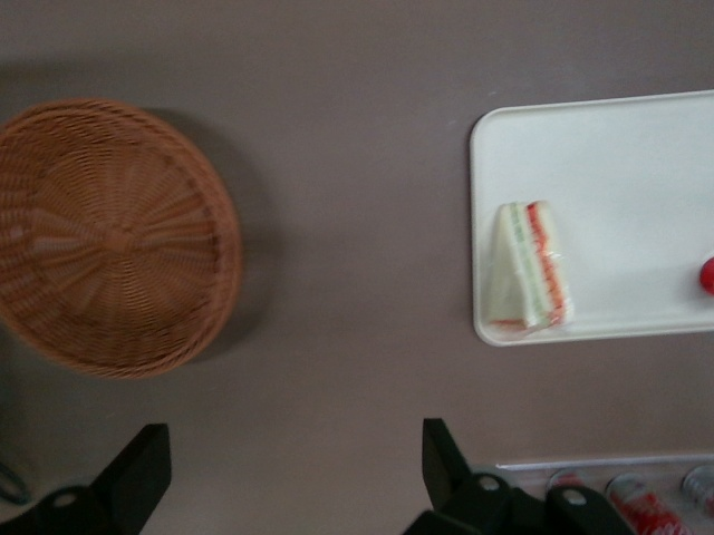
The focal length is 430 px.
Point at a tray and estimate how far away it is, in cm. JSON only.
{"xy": [625, 156], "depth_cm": 46.3}
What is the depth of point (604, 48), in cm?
44.2
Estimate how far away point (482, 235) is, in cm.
48.8
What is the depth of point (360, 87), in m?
0.458
